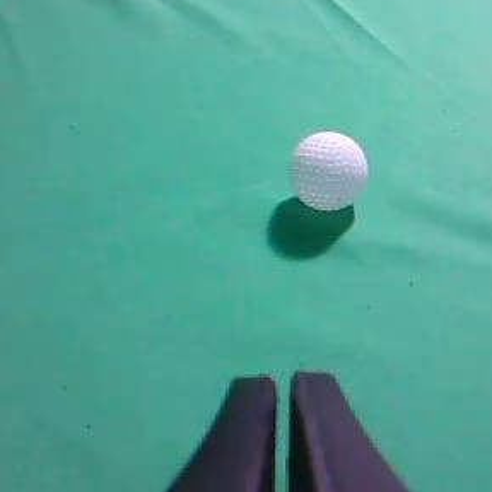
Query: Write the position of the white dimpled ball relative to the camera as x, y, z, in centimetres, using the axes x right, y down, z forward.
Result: 2.9, -2.3, 41.0
